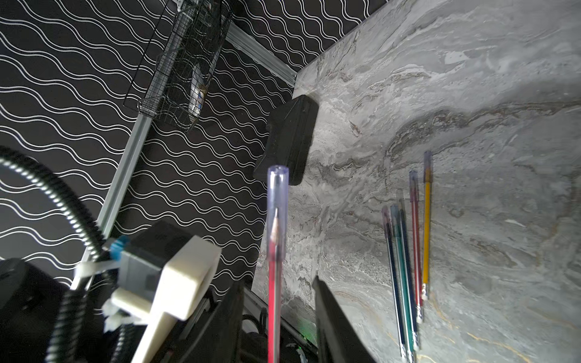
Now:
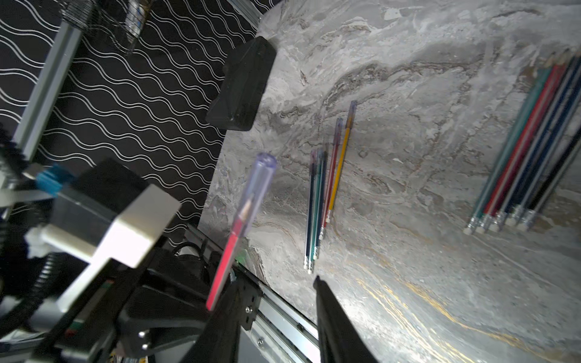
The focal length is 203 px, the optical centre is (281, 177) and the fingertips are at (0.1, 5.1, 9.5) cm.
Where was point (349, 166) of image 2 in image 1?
[440, 228]
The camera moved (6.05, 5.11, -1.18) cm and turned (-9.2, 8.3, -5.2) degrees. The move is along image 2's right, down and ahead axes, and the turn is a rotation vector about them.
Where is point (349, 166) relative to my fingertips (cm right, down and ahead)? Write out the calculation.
Same point in image 1: (440, 228)
Lens distortion: small
Corrected for the turn = (440, 228) rotated by (9.2, -8.3, 5.2) degrees = (390, 203)
Disparity in x = 390 - 349 = 41 px
Pixels from centre = 390 - 281 = 109 px
Depth = (focal length * move right - pixels from centre * move ahead) / disparity = (203 * 6.05 - 109 * (-1.18)) / 41 = (1228.15 - (-128.62)) / 41 = 1356.77 / 41 = 33.1 cm
Right of the camera = (x - centre x) * depth / focal length = (349 - 281) * 33.1 / 203 = 11.1 cm
Down from the camera = (y - centre y) * depth / focal length = (166 - 177) * 33.1 / 203 = -1.8 cm
From the fingertips = (right, down, depth) - fingertips = (11.1, -1.8, 33.1) - (0.1, 5.1, 9.5) = (11.0, -6.9, 23.6) cm
Would the fingertips close on that exact spot? no
